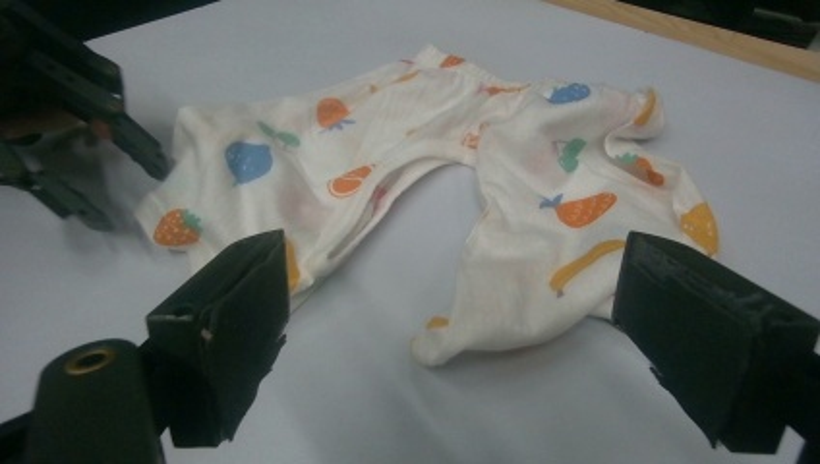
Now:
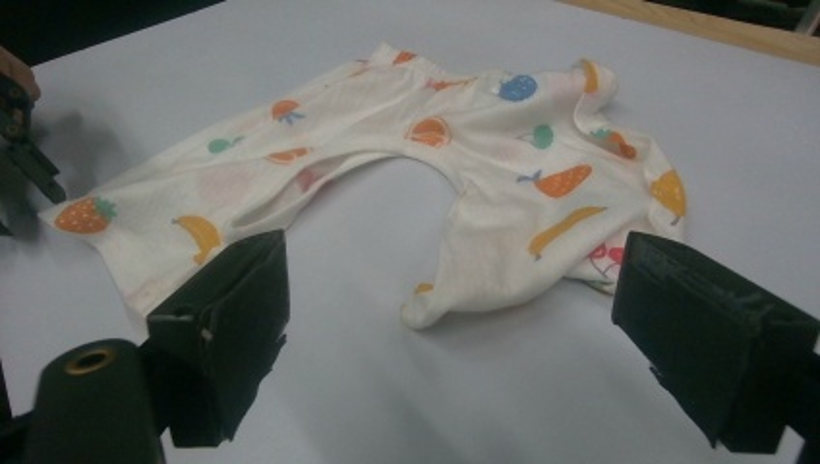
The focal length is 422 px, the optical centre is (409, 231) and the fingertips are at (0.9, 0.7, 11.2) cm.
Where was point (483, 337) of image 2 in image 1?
[498, 378]
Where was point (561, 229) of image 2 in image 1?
[585, 263]
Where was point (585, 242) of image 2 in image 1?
[610, 279]
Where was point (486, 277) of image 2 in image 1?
[505, 314]
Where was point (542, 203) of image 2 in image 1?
[564, 234]
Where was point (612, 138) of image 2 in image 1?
[639, 164]
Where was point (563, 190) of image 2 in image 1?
[585, 219]
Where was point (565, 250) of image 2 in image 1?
[589, 286]
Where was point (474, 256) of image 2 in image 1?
[493, 290]
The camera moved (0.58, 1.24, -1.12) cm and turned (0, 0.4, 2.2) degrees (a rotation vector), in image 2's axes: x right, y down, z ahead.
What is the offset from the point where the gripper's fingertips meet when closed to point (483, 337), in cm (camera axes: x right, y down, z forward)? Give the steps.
Match in image 1: (498, 378)
Lens distortion: small
With the camera's turn undone = (498, 378) rotated by (0, -0.4, -2.2) degrees = (500, 374)
Shift in y = 374 − 337 = 37 px
Pixels from centre = 374 − 231 = 143 px
Depth = (focal length × move down − pixels from centre × move ahead) / shift = (422 × 1.24 − 143 × (-1.12)) / 37 = (523.28 − (-160.16)) / 37 = 683.44 / 37 = 18.5 cm
Right of the camera = (x − centre x) × depth / focal length = (483 − 409) × 18.5 / 422 = 3.2 cm
Down from the camera = (y − centre y) × depth / focal length = (337 − 231) × 18.5 / 422 = 4.6 cm
Offset = (right, down, depth) − fingertips = (3.2, 4.6, 18.5) − (0.9, 0.7, 11.2) = (2.3, 3.9, 7.3) cm
If I closed now, would that point be between the fingertips? no
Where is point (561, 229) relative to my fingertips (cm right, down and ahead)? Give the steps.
Match in image 1: (585, 263)
Lens distortion: small
With the camera's turn undone = (585, 263) rotated by (0, -0.4, -2.2) degrees = (583, 256)
Shift in y = 256 − 229 = 27 px
Pixels from centre = 256 − 231 = 25 px
Depth = (focal length × move down − pixels from centre × move ahead) / shift = (422 × 1.24 − 25 × (-1.12)) / 27 = (523.28 − (-28)) / 27 = 551.28 / 27 = 20.4 cm
Right of the camera = (x − centre x) × depth / focal length = (561 − 409) × 20.4 / 422 = 7.3 cm
Down from the camera = (y − centre y) × depth / focal length = (229 − 231) × 20.4 / 422 = -0.1 cm
Offset = (right, down, depth) − fingertips = (7.3, -0.1, 20.4) − (0.9, 0.7, 11.2) = (6.4, -0.8, 9.2) cm
If I closed now, would that point be between the fingertips? no
